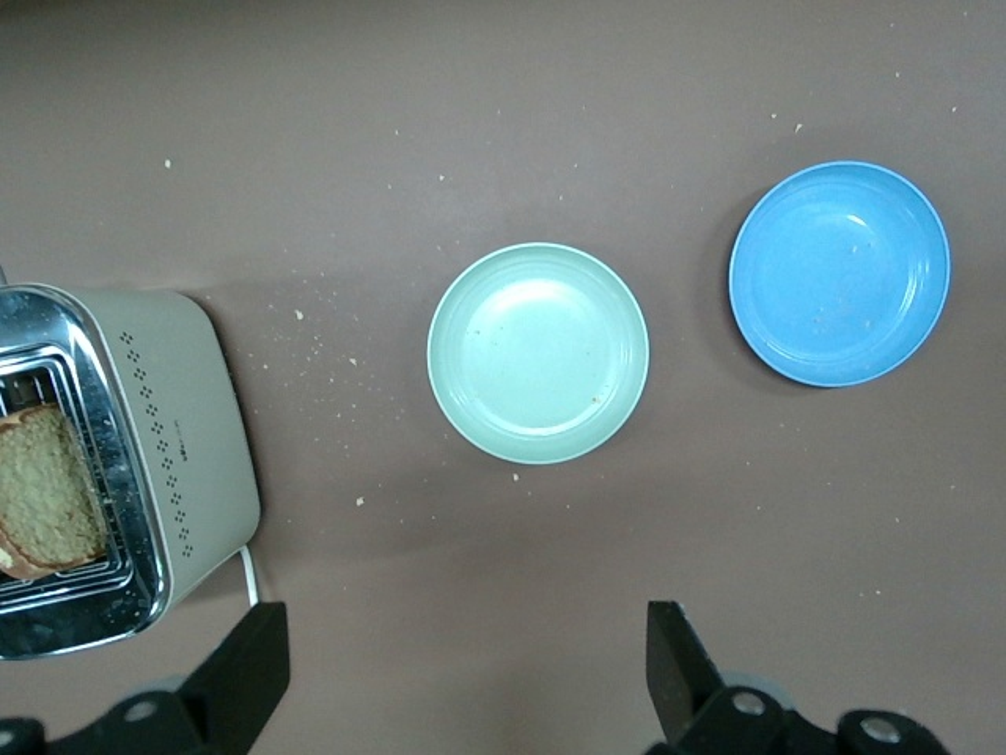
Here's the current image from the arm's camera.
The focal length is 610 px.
**Question:** How wide does the blue plate located at column 840, row 272 measure (millimetres)? Tell me briefly.
**Answer:** About 198 mm, judging by the image.

**Question:** what depth is the blue plate located at column 840, row 272 at
(Unit: millimetres) Tell me briefly.
**Answer:** Around 549 mm.

**Question:** What would you say the width of the pale green plate located at column 538, row 354 is (millimetres)? Tell me briefly.
**Answer:** Just about 198 mm.

**Question:** Which of the pale green plate located at column 538, row 354 and the toaster is at the front, depth-wise? Tell me briefly.
**Answer:** The toaster is closer to the camera.

